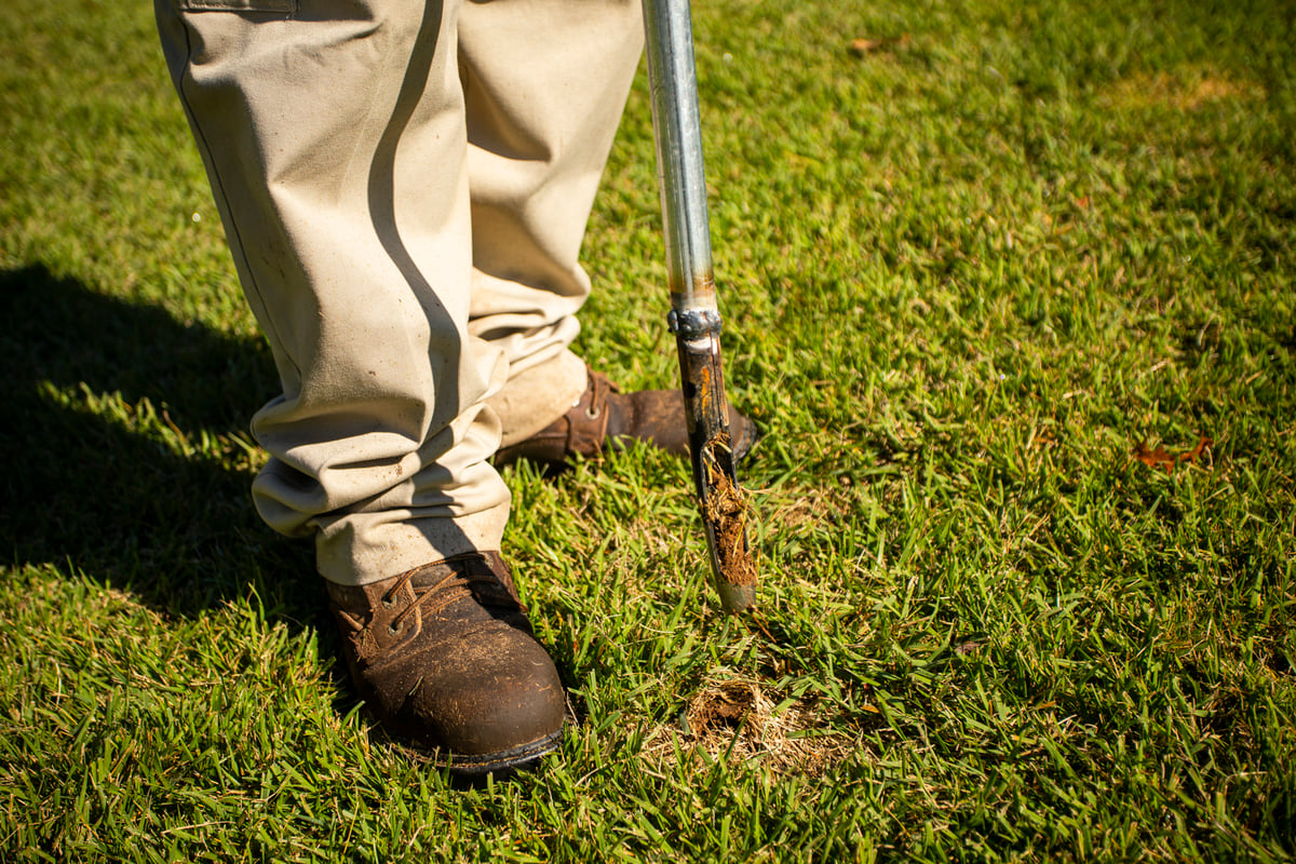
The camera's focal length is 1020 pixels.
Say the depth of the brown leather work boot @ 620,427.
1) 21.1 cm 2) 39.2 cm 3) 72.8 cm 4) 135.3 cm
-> 3) 72.8 cm
